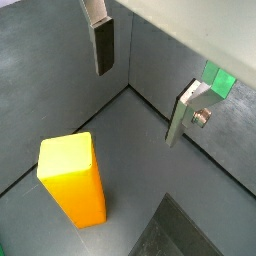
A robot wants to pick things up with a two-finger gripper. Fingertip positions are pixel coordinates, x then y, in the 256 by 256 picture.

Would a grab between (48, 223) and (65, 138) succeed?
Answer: Yes

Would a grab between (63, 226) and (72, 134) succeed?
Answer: Yes

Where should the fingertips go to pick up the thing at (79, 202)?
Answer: [[47, 207], [94, 143]]

